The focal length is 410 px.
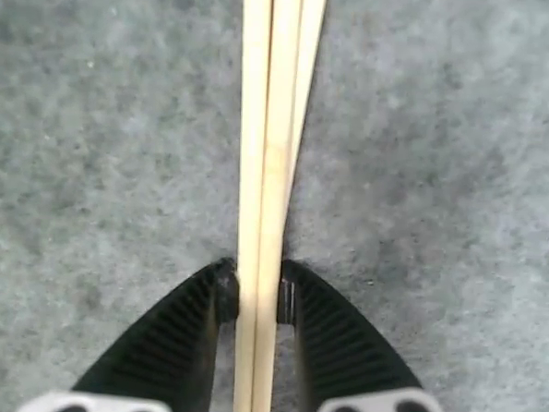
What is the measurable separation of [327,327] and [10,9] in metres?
0.099

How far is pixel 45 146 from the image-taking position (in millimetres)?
101

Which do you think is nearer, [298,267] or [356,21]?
[356,21]

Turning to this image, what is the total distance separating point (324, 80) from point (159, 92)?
39 mm

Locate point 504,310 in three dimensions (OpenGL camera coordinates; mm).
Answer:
(73, -33, -131)

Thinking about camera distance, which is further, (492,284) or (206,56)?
(492,284)

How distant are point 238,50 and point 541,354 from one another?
139 millimetres

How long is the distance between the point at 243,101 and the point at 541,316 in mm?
117

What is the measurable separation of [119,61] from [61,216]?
0.142ft

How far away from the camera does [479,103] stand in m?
0.103

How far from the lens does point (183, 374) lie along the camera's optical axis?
87 mm

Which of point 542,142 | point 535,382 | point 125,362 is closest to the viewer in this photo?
point 125,362

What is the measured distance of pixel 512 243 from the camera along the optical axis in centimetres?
12.1

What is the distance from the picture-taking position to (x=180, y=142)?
0.103 meters

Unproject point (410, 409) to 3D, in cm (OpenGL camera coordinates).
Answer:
(2.5, -3.7, -7.5)

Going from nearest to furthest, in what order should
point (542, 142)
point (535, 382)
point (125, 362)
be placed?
point (125, 362), point (542, 142), point (535, 382)

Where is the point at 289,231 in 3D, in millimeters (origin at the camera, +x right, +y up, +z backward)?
(4, -7, -115)

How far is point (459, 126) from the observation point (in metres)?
0.106

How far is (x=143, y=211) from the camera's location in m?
0.110

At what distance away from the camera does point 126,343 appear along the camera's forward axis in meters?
0.091

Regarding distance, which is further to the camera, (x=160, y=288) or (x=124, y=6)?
(x=160, y=288)

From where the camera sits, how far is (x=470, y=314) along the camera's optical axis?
131 mm

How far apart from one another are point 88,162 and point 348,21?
0.231 ft
